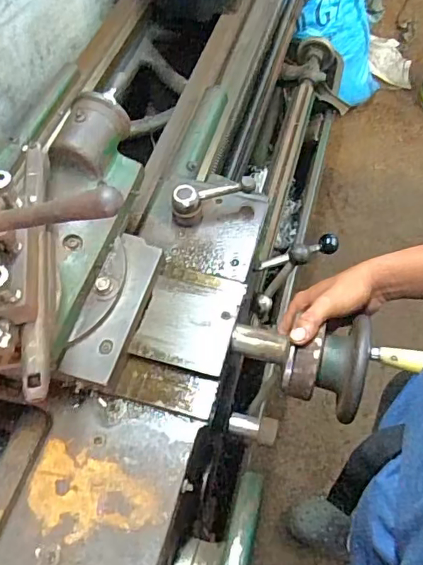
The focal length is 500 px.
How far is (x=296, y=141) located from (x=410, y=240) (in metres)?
0.817

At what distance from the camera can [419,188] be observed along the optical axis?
1.762m

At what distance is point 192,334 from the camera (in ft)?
1.797

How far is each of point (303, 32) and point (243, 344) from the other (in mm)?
1294

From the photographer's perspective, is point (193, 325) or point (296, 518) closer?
point (193, 325)

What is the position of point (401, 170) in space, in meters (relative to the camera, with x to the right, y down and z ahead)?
(0.713, -0.420, 1.810)

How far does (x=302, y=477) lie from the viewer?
1338 mm

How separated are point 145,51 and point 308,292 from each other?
63.5 cm

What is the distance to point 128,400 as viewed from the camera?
53.4cm

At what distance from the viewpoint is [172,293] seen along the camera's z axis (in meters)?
0.572

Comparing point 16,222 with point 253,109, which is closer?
point 16,222

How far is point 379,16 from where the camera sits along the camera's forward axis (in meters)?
2.258

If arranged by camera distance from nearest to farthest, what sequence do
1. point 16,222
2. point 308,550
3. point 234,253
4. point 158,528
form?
point 16,222 < point 158,528 < point 234,253 < point 308,550

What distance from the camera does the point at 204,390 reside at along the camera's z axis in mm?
529

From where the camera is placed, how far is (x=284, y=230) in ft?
4.120

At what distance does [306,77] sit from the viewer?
124.8 cm

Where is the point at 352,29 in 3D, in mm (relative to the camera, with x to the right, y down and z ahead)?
(479, -862, 1603)

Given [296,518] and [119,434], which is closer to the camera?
[119,434]

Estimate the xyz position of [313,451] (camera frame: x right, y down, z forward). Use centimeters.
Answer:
(27.0, 43.5, 136.5)

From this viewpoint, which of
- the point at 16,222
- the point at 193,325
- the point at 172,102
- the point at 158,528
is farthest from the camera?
the point at 172,102

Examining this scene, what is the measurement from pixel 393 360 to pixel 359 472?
127mm

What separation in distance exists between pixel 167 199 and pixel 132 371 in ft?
0.730

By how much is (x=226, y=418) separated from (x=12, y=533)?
0.785 ft
